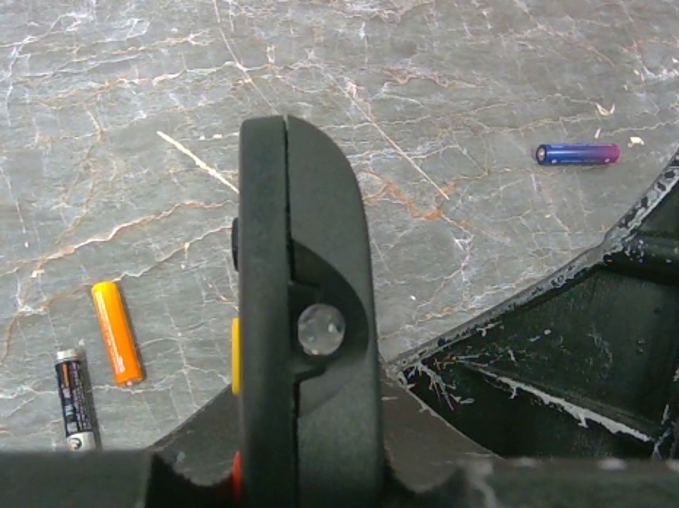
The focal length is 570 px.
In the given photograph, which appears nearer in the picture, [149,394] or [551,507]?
[551,507]

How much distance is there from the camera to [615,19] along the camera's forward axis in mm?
361

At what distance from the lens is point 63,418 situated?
0.702 feet

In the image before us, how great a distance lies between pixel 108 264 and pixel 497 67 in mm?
233

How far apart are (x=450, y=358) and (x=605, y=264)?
0.041m

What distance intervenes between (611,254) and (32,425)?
207 mm

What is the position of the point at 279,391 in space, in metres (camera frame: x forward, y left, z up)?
(0.075, 0.008, -0.018)

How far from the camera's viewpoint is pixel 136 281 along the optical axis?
0.794 ft

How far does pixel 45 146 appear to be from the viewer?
263 mm

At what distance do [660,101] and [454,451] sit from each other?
33.2 cm

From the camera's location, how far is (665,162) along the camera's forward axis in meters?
0.318

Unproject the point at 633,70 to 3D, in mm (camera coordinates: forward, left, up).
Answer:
(344, -174, 108)

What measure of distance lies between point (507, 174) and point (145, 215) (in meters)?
0.179

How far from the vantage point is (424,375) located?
0.468 ft

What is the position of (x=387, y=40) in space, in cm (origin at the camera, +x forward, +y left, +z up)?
(32.3, -2.7, 11.9)

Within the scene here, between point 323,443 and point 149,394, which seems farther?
point 149,394

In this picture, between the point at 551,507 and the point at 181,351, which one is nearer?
the point at 551,507

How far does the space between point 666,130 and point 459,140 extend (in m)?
0.127

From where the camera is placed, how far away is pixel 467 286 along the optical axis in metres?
0.266

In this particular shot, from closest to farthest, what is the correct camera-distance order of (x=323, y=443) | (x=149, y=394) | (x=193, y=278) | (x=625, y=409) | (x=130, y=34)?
(x=323, y=443)
(x=625, y=409)
(x=149, y=394)
(x=193, y=278)
(x=130, y=34)

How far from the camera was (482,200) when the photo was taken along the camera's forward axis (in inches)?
11.32

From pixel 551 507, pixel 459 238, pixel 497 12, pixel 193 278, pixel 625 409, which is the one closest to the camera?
pixel 551 507

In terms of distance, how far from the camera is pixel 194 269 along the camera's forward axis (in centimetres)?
24.9
